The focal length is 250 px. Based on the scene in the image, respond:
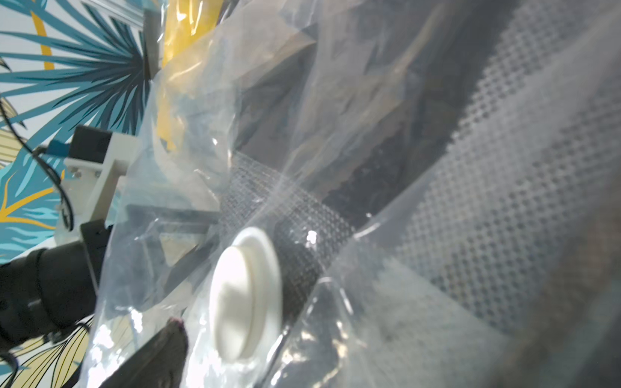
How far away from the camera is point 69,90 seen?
511 millimetres

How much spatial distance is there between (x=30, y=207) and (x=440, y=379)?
0.72 meters

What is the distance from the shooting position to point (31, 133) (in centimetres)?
48.4

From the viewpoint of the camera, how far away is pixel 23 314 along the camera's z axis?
183 mm

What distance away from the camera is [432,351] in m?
0.09

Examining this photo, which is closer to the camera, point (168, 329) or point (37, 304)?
point (168, 329)

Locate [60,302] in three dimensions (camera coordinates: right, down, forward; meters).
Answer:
(-0.191, 0.078, 0.191)

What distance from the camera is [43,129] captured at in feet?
1.61

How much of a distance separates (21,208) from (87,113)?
0.21 m

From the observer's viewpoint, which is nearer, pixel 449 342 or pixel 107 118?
pixel 449 342

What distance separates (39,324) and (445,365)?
27.2cm

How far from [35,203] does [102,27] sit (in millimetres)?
372

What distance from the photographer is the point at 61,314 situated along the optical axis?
0.19 m

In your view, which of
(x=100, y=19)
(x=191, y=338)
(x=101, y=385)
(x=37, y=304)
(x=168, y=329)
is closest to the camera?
(x=101, y=385)

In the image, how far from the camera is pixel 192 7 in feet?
0.82

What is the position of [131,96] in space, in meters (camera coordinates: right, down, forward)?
(-0.409, -0.208, 0.565)

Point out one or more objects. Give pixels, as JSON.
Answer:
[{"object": "round white valve", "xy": [245, 295]}]

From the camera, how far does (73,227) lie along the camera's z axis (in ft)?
0.67
